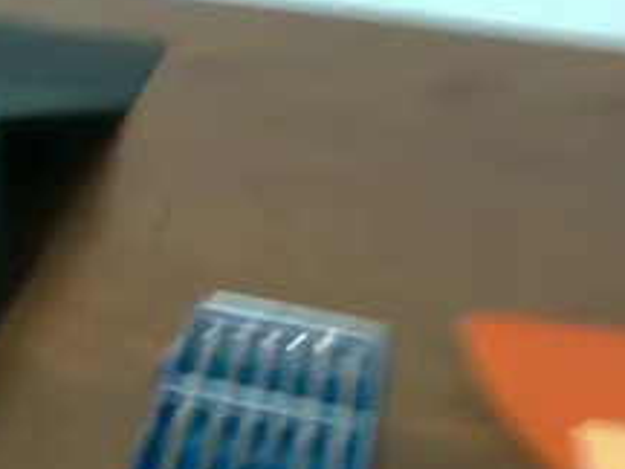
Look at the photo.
Question: Of the point at column 606, row 79 and the point at column 455, row 215, which lies nearer to the camera? Tell me briefly.
Answer: The point at column 455, row 215, I think.

Question: If you stretched a string from the point at column 606, row 79 straight to the point at column 513, row 70, how long would it be in millimeters? Tell me briefly.
Answer: approx 49 mm

Question: Distance between the point at column 177, row 70 and the point at column 611, row 227 please
Measure in millimeters. Tell me briefly.
Answer: I get 233 mm.

Question: Depth of the point at column 276, row 24 from the viewer in millimeters? Tell me briefly.
Answer: Approximately 577 mm.

